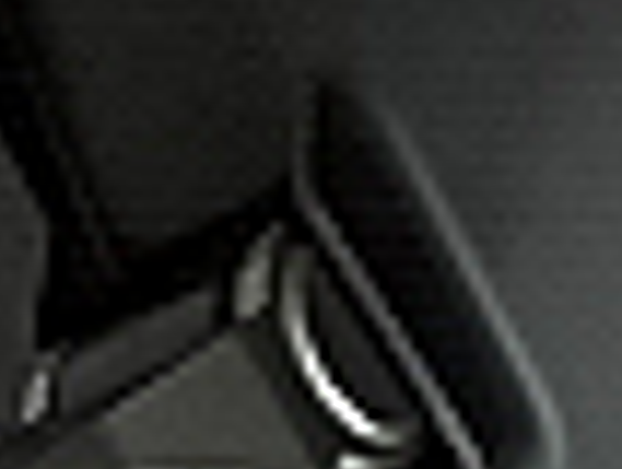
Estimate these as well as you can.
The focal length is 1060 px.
**Question:** Tell me which of the point at (x=381, y=463) and the point at (x=158, y=252) sits nearer to the lens.
[A] the point at (x=158, y=252) [B] the point at (x=381, y=463)
**Answer:** B

**Question:** Nearer to camera: the point at (x=158, y=158), or the point at (x=228, y=463)?
[A] the point at (x=158, y=158) [B] the point at (x=228, y=463)
**Answer:** B

**Question:** Determine whether the point at (x=428, y=5) is located at a distance greater than 90 centimeters from the camera.
[A] No [B] Yes
**Answer:** A

**Question:** Could you estimate how far the point at (x=451, y=29) is from the camera?
[A] 47.8 centimeters [B] 91.6 centimeters
**Answer:** A

